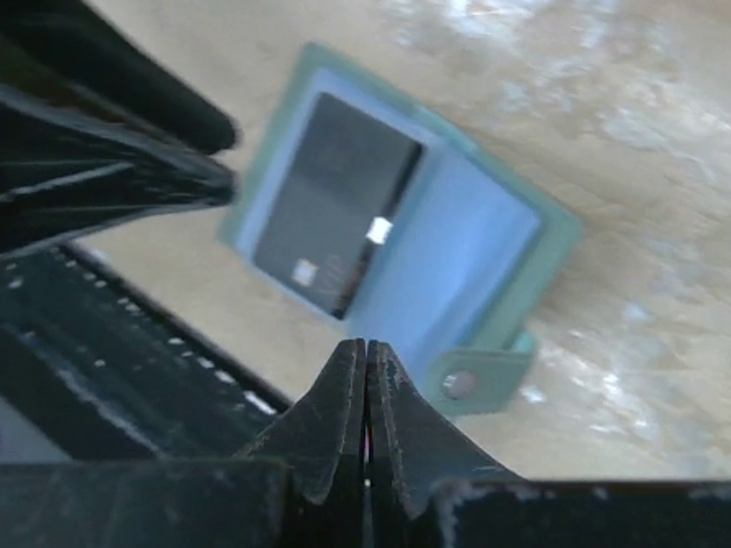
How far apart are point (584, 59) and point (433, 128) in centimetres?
6.3

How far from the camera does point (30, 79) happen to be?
155mm

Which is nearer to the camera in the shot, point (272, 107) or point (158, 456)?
point (272, 107)

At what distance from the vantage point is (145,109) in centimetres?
20.8

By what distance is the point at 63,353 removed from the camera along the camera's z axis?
374 mm

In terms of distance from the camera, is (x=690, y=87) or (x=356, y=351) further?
(x=690, y=87)

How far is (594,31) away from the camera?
239mm

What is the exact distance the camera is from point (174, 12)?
1.027ft

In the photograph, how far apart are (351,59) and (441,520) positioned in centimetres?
26.9

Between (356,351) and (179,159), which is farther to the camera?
(179,159)

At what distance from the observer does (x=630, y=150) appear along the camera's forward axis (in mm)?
240

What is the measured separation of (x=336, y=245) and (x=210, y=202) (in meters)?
0.084

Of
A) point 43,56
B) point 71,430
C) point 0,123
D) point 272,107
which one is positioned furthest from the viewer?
point 71,430

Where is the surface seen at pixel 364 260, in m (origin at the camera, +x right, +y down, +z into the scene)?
(0.000, -0.006, 0.277)

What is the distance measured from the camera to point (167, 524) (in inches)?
1.25

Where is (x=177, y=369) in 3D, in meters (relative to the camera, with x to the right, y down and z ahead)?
(-0.099, 0.051, 0.342)

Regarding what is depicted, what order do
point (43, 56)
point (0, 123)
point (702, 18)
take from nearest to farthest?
point (0, 123) → point (43, 56) → point (702, 18)

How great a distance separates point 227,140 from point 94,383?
0.208m

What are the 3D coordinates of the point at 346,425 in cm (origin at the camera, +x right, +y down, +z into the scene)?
(-0.3, 2.2, 9.3)

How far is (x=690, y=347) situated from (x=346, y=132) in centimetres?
16.1

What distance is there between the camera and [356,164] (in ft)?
0.892

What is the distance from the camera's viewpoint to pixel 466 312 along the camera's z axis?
263mm

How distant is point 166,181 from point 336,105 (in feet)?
0.331
